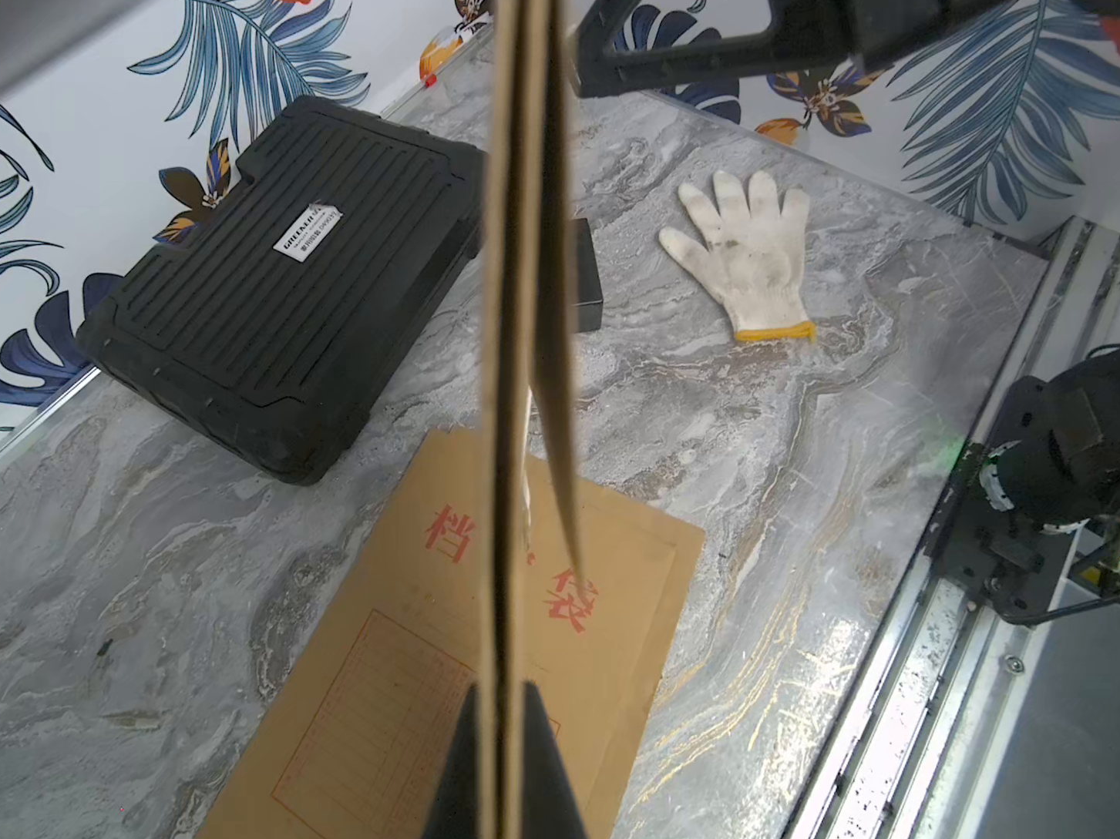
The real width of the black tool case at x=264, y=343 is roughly twenty-four centimetres.
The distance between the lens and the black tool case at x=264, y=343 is forty-five centimetres.
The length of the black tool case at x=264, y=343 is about thirty-five centimetres.
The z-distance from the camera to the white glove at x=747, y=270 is fifty-two centimetres.
